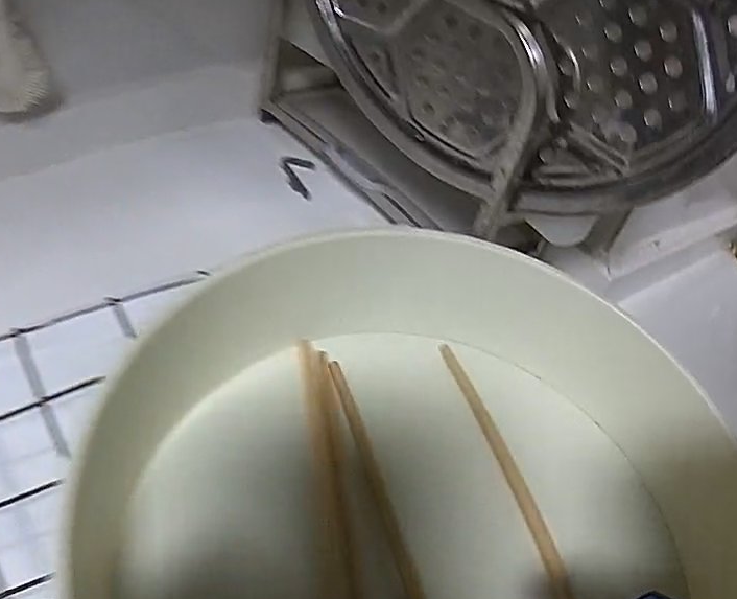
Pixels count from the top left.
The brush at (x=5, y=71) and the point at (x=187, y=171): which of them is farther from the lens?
I'd go with the point at (x=187, y=171).
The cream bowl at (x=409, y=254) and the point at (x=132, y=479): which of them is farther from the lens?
I'd go with the cream bowl at (x=409, y=254).
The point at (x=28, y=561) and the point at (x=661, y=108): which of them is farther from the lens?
I'd go with the point at (x=661, y=108).
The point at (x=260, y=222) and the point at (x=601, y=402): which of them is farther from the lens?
I'd go with the point at (x=260, y=222).
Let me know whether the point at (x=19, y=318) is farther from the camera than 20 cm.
Yes.
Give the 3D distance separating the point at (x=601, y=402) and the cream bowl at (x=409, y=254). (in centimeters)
It comes to 12.5 cm.
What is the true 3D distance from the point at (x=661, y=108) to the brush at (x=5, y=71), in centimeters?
It comes to 35.4 cm.
